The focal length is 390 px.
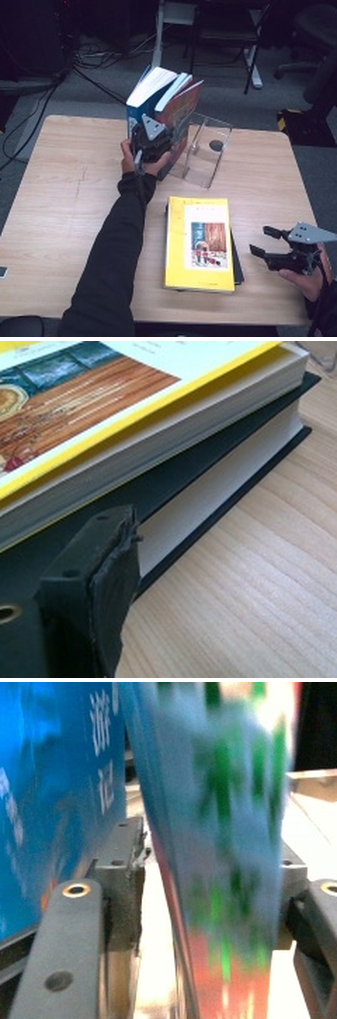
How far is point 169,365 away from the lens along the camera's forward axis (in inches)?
6.78

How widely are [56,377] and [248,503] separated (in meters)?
0.108

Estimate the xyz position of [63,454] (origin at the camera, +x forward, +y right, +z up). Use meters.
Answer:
(0.137, -0.035, 0.019)

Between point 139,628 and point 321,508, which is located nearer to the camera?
point 139,628

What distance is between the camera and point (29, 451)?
0.144 meters

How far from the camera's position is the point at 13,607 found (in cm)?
7.0

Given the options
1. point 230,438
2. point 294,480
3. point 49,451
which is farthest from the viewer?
point 294,480

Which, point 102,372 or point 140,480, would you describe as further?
point 102,372

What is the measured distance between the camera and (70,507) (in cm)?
14.8

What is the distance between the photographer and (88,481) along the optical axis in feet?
0.479

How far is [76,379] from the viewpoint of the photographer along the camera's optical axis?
7.15 inches

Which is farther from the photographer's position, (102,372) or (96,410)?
(102,372)

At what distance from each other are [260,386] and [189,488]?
0.186ft

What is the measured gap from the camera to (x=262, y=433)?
188mm

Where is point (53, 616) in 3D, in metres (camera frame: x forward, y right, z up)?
(0.071, -0.020, -0.018)

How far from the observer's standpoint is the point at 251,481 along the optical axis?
200 millimetres

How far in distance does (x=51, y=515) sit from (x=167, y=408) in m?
0.060

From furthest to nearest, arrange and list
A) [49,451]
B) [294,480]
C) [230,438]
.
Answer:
[294,480]
[230,438]
[49,451]

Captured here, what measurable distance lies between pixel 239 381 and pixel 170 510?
0.063 m

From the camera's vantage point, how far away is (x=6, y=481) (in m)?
0.134

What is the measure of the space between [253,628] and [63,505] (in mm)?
86

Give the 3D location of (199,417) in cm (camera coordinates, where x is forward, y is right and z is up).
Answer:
(15.8, 1.3, 3.8)

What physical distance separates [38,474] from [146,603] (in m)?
0.068
